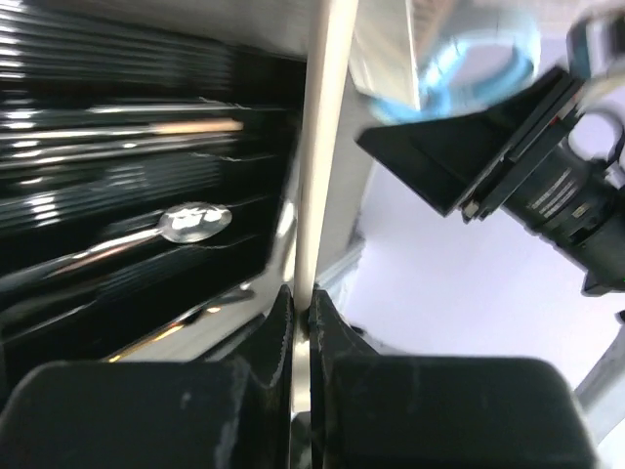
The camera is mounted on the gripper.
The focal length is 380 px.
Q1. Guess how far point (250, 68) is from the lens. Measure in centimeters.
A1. I'd say 32.0 cm.

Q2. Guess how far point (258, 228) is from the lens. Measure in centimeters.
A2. I'd say 39.5 cm.

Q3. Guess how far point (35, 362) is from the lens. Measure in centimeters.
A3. I'd say 23.5 cm.

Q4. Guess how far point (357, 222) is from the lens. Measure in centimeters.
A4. I'd say 87.5 cm.

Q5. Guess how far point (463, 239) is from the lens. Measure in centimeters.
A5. I'd say 77.4 cm.

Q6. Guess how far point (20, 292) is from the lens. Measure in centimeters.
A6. I'd say 23.5 cm.

